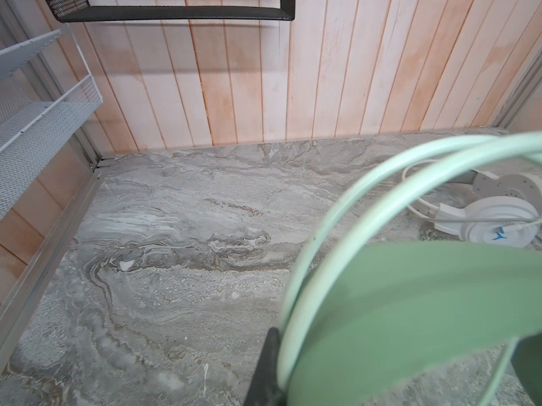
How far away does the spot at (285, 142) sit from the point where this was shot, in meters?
0.607 m or so.
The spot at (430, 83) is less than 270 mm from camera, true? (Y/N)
N
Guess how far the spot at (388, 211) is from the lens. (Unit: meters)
Maybe 0.059 m.
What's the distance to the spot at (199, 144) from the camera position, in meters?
About 0.630 m.
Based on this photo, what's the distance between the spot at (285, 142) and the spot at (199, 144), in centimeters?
About 23.1 cm.
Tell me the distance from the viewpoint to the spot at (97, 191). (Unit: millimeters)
I'd estimate 491 mm.
